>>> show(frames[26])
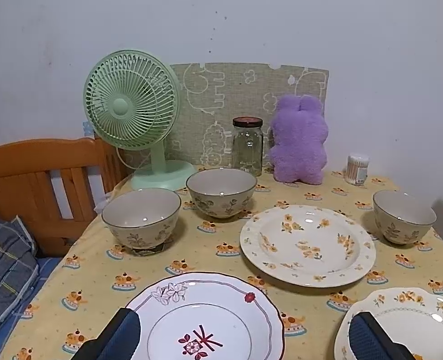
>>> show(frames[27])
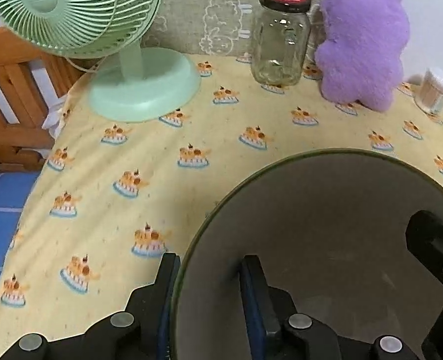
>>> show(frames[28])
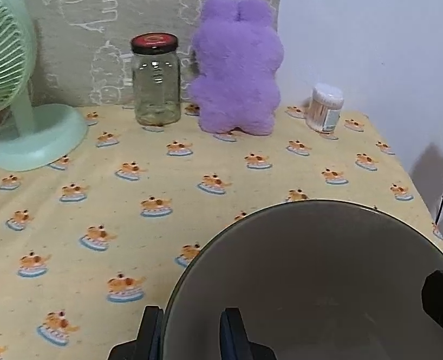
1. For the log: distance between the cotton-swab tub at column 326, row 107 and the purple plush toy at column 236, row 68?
Approx. 170 millimeters.
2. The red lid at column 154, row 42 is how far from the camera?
Approx. 460 millimeters.
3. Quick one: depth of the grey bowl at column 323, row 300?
Approx. 141 millimeters.
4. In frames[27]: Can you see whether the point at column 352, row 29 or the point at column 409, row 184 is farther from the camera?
The point at column 352, row 29.
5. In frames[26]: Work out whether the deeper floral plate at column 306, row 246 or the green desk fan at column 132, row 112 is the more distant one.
The green desk fan.
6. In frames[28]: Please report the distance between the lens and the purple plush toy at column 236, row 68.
Approx. 473 millimeters.
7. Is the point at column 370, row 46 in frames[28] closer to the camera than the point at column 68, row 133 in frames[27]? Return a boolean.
False
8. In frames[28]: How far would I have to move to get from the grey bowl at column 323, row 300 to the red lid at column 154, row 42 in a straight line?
Approx. 437 millimeters.
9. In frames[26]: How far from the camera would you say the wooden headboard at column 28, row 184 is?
Approx. 832 millimeters.
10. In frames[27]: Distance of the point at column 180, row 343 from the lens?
Approx. 81 millimeters.
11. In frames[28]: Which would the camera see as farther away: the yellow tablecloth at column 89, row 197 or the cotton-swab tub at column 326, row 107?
The cotton-swab tub.
